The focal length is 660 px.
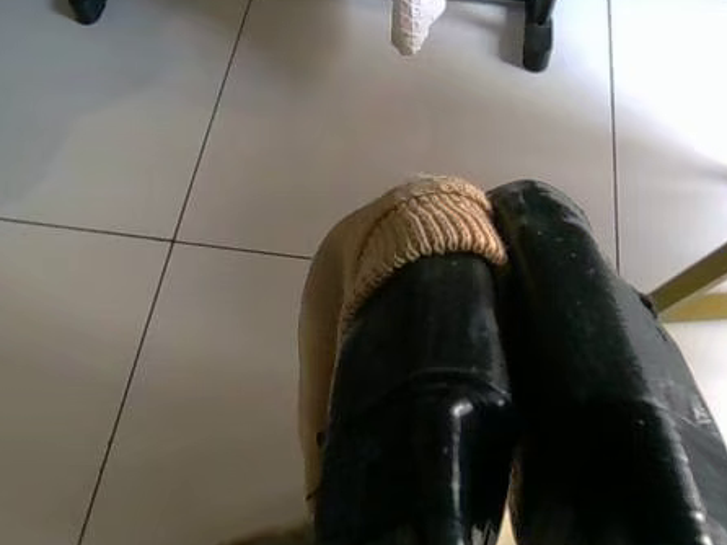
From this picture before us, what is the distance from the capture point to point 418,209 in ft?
0.231

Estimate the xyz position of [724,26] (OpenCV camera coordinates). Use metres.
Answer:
(0.536, -0.364, 0.930)

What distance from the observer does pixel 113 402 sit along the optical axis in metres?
0.757

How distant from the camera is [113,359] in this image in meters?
0.775

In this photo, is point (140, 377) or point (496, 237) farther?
point (140, 377)

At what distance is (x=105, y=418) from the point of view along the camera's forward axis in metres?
0.751

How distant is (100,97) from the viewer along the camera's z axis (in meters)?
0.904

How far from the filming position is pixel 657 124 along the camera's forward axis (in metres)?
0.865

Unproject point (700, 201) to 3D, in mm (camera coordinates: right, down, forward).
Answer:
(432, -91, 819)

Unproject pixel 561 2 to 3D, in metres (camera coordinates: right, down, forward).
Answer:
(0.298, -0.407, 0.952)

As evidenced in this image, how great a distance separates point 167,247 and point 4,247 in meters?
0.206

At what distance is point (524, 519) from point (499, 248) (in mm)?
32

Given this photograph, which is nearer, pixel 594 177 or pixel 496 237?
pixel 496 237

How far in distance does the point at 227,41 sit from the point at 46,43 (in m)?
0.270

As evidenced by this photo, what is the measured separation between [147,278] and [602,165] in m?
0.596

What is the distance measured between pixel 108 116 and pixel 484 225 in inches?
36.17

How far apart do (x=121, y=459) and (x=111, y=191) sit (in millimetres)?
333

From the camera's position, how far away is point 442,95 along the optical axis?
2.898 ft

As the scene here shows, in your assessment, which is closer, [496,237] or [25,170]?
[496,237]

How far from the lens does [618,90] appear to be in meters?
0.887

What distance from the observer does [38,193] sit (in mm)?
847
